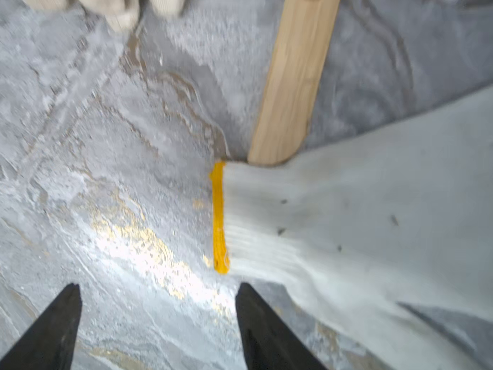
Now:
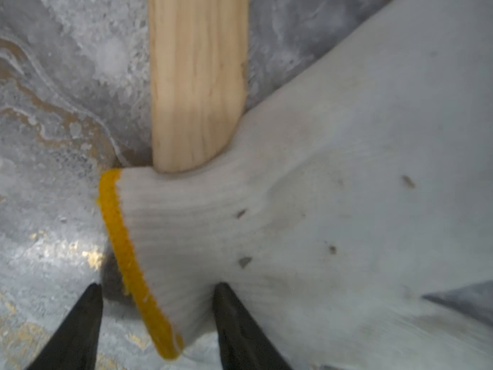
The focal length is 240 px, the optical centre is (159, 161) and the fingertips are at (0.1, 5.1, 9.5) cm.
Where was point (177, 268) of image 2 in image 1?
[242, 220]
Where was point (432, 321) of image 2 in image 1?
[403, 321]
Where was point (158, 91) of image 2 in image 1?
[259, 123]
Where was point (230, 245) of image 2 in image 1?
[274, 217]
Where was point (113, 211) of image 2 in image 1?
[218, 181]
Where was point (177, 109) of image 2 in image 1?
[267, 133]
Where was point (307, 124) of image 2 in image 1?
[335, 168]
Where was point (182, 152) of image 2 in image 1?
[264, 155]
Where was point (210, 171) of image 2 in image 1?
[276, 169]
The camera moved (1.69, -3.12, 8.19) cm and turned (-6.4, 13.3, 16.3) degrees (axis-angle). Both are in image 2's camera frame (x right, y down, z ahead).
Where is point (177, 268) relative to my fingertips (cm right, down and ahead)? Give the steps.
Same point in image 1: (242, 220)
Lens distortion: small
Without the rotation = (242, 220) rotated by (6.4, -13.3, -16.3) degrees = (192, 174)
Shift in y = 174 - 268 = -94 px
Pixels from centre = 174 - 161 = 13 px
Depth = (focal length · move down - pixels from centre · move ahead) / shift = (240 · (-3.12) - 13 · 8.19) / (-94) = (-748.8 - 106.47) / (-94) = -855.27 / (-94) = 9.1 cm
Right of the camera ≈ 0.7 cm
Down from the camera ≈ 3.8 cm
From the fingertips = (right, down, depth) - fingertips = (0.7, 3.8, 9.1) - (0.1, 5.1, 9.5) = (0.6, -1.3, -0.4) cm
Between the fingers? maybe
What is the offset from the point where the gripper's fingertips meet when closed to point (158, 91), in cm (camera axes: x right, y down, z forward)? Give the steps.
Same point in image 1: (259, 123)
Lens distortion: small, but non-square pixels can throw off triangulation
Estimated depth ≈ 7.7 cm
Right of the camera ≈ 0.0 cm
Down from the camera ≈ -2.1 cm
From the fingertips = (right, down, depth) - fingertips = (0.0, -2.1, 7.7) - (0.1, 5.1, 9.5) = (-0.1, -7.2, -1.8) cm
Between the fingers? no
